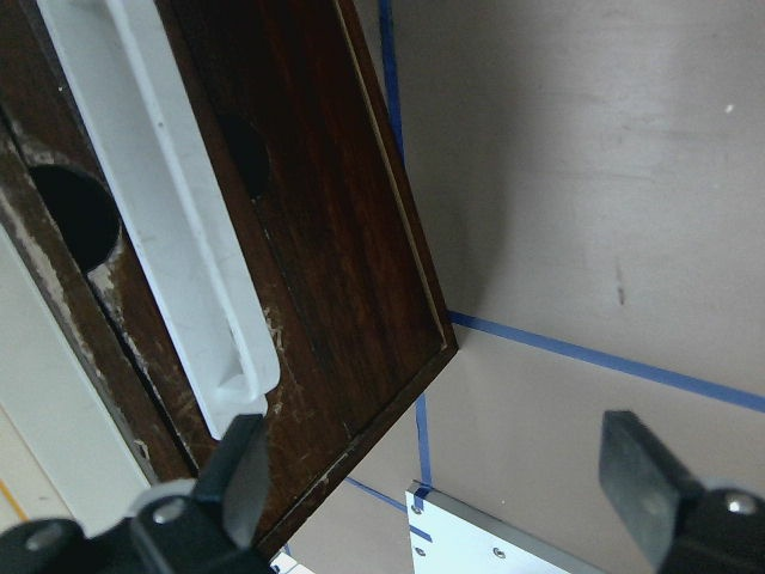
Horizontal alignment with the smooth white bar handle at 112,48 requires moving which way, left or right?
Left
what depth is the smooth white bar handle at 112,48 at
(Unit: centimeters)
18.6 cm
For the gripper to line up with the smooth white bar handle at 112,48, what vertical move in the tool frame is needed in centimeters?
Up 11.0 cm
